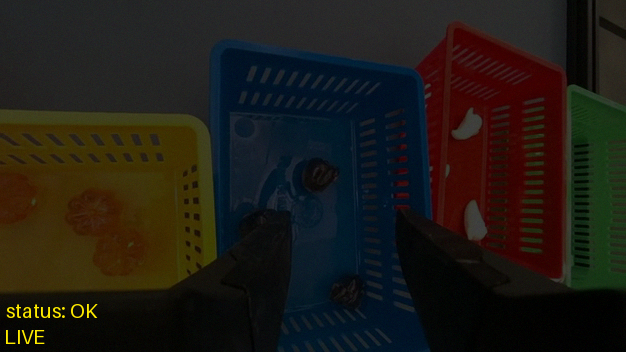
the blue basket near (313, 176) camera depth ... 19 centimetres.
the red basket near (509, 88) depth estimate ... 24 centimetres.
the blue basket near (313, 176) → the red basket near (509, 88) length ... 17 centimetres.
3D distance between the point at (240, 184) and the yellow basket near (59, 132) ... 9 centimetres.
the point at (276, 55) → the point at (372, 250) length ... 13 centimetres.
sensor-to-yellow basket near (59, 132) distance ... 12 centimetres.
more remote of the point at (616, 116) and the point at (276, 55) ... The point at (616, 116).
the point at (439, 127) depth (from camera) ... 18 centimetres.
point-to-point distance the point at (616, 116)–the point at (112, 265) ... 38 centimetres.
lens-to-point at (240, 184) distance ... 19 centimetres.
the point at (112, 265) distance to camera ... 15 centimetres.
